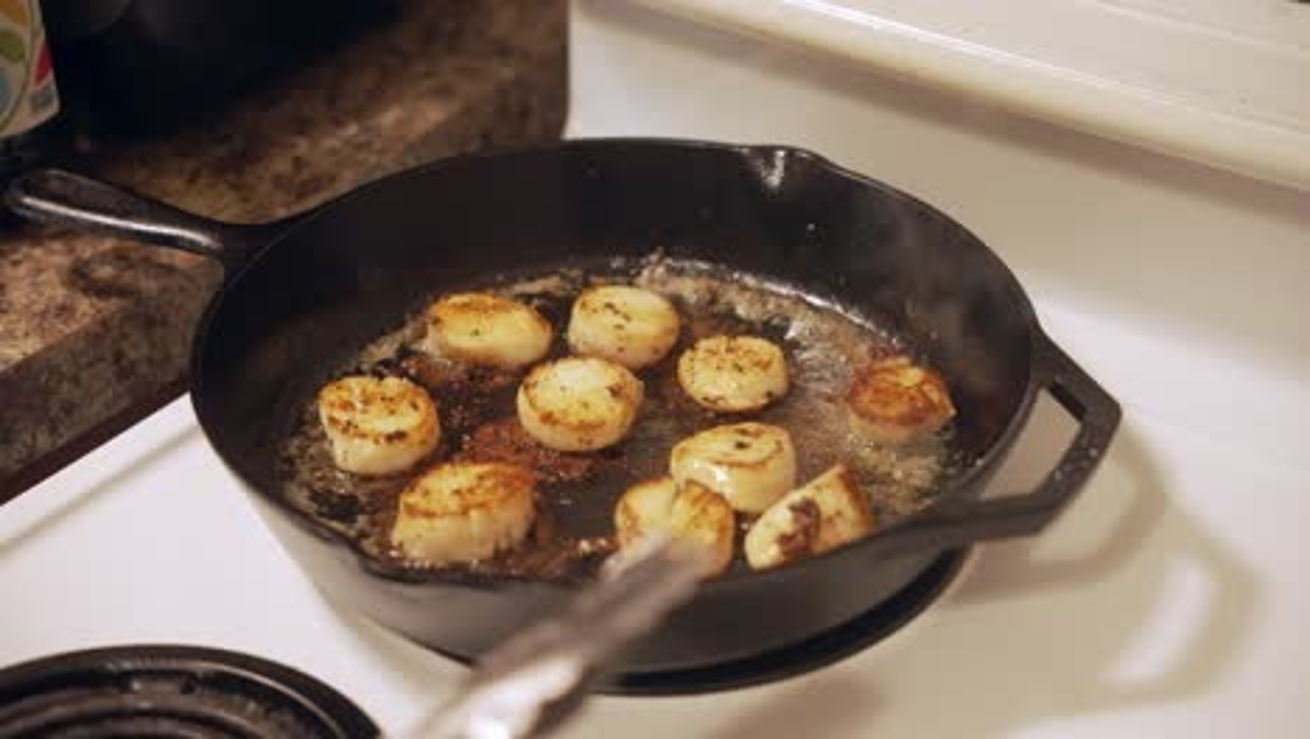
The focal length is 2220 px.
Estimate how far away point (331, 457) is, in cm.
78.0
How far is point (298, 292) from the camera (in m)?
0.82
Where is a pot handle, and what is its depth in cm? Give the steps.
Pixel: (1048, 488)
Endpoints: (899, 550), (1104, 390)
Apparent span = √((1104 − 899)² + (550 − 390)²) = 260 px
Physical span ≈ 7.8 cm
Depth = focal length × physical span / apparent span = 2220 × 7.8 / 260 = 66.6 cm
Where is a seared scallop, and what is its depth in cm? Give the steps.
Pixel: (466, 513)
Endpoints: (393, 536), (533, 491)
Apparent span = √((533 − 393)² + (536 − 491)²) = 147 px
Physical span ≈ 4.8 cm
Depth = focal length × physical span / apparent span = 2220 × 4.8 / 147 = 72.5 cm
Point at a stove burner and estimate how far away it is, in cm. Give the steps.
Pixel: (801, 650)
Endpoints: (603, 692), (967, 558)
Apparent span = √((967 − 603)² + (692 − 558)²) = 388 px
Physical span ≈ 12.3 cm
Depth = focal length × physical span / apparent span = 2220 × 12.3 / 388 = 70.4 cm
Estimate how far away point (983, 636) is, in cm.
71.2
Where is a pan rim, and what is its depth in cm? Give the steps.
Pixel: (578, 146)
Endpoints: (191, 398), (1039, 323)
Apparent span = √((1039 − 191)² + (398 − 323)²) = 851 px
Physical span ≈ 32.7 cm
Depth = focal length × physical span / apparent span = 2220 × 32.7 / 851 = 85.3 cm
